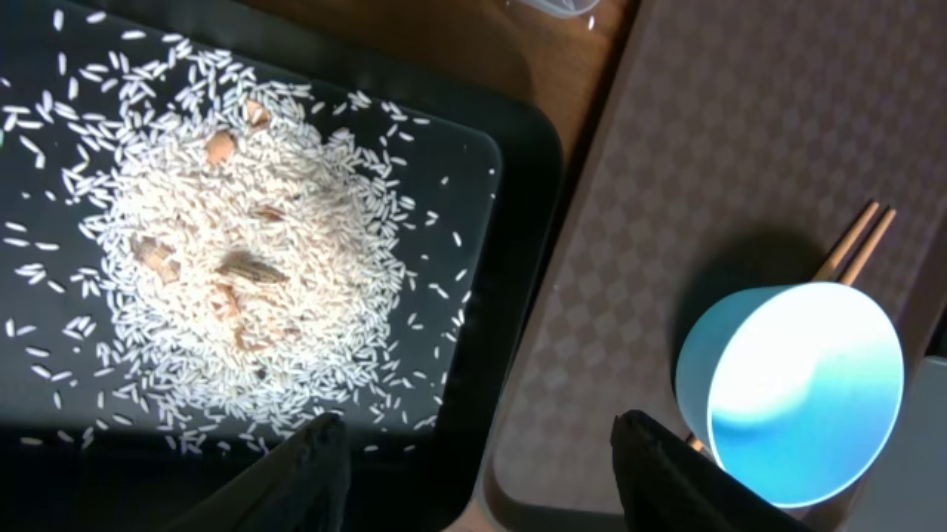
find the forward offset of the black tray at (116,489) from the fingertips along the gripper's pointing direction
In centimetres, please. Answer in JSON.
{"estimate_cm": 5.7}

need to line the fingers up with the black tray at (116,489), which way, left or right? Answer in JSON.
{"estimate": "left"}

